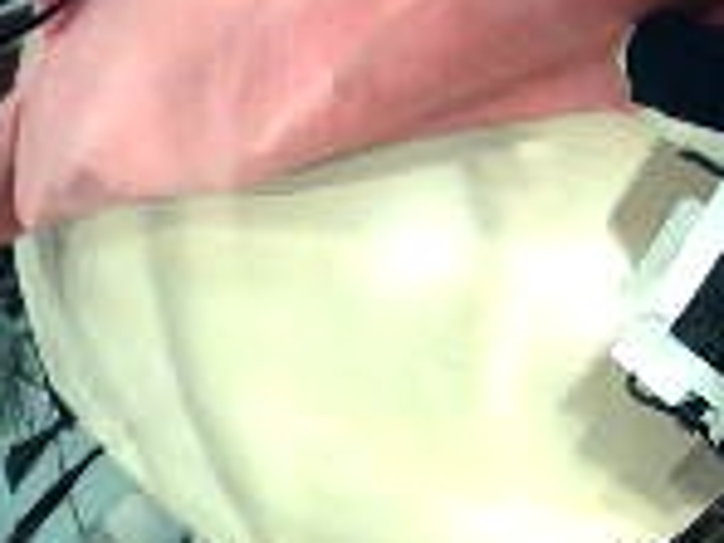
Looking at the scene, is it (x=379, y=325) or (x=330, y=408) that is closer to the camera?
(x=379, y=325)

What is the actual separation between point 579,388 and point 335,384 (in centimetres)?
8.5

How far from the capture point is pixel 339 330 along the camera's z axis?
0.124m

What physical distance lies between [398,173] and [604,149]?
5.0cm

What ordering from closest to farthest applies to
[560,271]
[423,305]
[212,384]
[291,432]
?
1. [560,271]
2. [423,305]
3. [291,432]
4. [212,384]

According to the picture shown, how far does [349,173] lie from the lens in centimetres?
10.7

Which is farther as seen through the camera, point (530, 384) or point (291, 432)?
point (291, 432)

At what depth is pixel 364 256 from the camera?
0.111m

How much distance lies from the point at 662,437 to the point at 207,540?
442 mm

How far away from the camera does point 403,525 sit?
0.455 ft

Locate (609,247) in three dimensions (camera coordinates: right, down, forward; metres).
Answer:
(0.053, -0.008, 0.070)

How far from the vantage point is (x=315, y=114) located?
0.089 metres

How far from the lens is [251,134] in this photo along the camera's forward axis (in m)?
0.102

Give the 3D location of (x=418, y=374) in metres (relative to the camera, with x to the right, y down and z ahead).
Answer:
(0.016, 0.031, 0.110)

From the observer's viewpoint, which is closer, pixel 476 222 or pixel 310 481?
pixel 476 222

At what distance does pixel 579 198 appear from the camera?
2.85 inches

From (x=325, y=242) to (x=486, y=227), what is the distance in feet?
0.166

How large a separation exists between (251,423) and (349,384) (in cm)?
7.8

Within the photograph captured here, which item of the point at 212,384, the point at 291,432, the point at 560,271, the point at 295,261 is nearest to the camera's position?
the point at 560,271

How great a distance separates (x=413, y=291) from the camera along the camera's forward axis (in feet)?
0.341

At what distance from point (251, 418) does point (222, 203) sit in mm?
98

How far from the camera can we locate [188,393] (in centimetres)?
21.1

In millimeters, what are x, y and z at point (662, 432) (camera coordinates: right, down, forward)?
(77, 40, 67)
